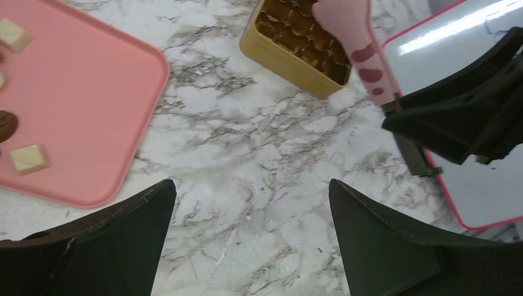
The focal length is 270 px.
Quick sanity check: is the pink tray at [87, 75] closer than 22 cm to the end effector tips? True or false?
False.
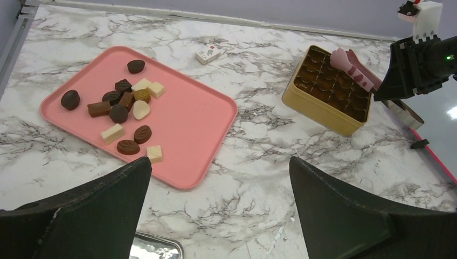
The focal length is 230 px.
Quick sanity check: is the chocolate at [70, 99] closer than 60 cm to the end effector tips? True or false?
True.
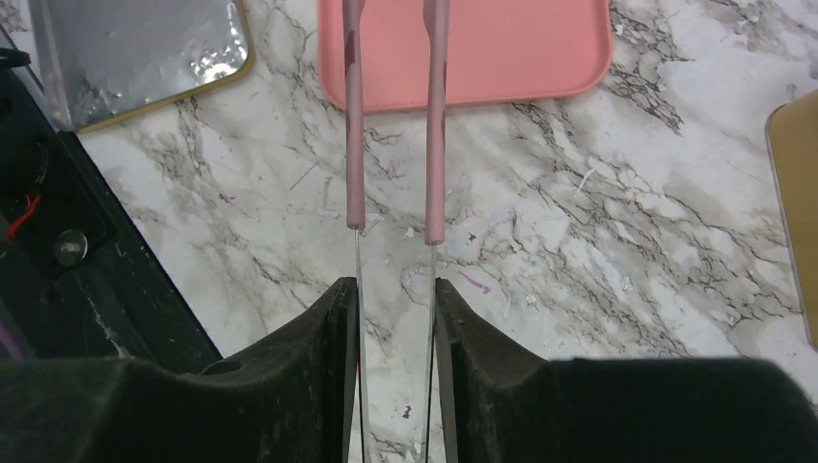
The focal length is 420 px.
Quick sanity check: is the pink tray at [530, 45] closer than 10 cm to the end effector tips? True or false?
False.
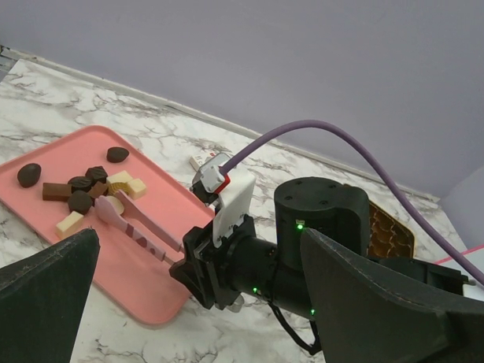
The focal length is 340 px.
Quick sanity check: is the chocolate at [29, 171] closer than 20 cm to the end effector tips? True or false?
False.
